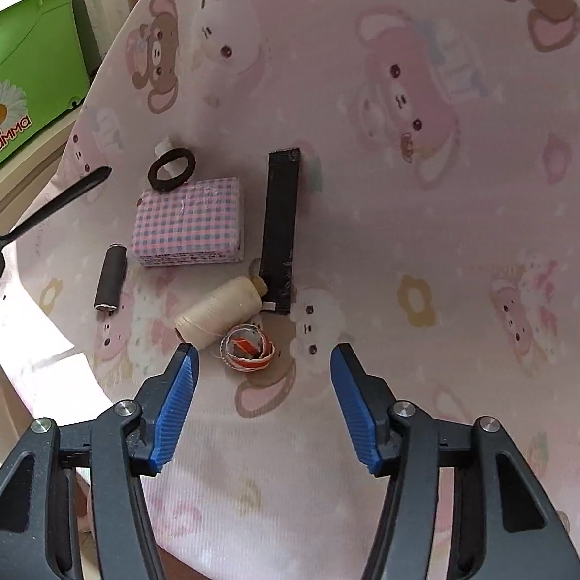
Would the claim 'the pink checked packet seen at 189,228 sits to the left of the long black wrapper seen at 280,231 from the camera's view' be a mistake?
no
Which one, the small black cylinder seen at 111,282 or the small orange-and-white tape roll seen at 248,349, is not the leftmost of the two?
the small orange-and-white tape roll
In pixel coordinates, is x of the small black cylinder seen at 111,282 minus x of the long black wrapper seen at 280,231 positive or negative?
negative
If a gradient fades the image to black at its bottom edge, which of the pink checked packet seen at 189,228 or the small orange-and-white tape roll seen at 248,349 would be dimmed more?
the small orange-and-white tape roll
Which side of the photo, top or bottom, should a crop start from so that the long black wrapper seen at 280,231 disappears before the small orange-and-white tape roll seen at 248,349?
top
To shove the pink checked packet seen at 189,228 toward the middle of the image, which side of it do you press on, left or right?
left
